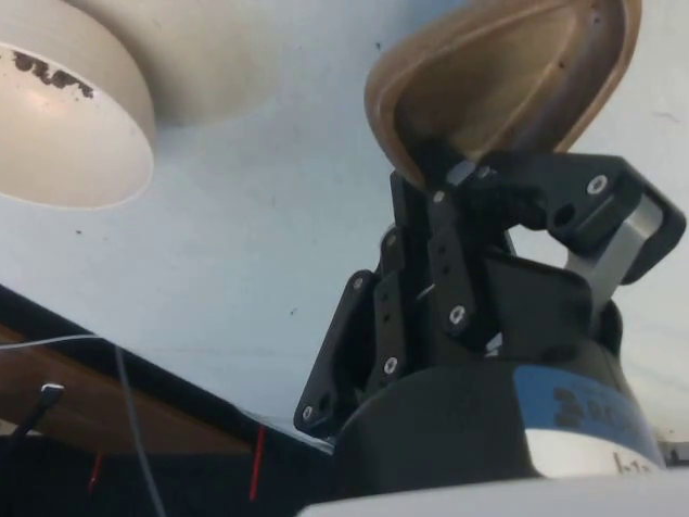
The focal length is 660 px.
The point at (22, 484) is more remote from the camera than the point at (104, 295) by 799 mm.
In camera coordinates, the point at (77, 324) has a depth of 656 mm.
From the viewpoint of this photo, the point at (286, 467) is 1208 mm away.
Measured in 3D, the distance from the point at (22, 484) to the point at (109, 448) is 244 mm.
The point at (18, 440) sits 954 mm from the camera.
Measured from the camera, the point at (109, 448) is 1313 mm away.
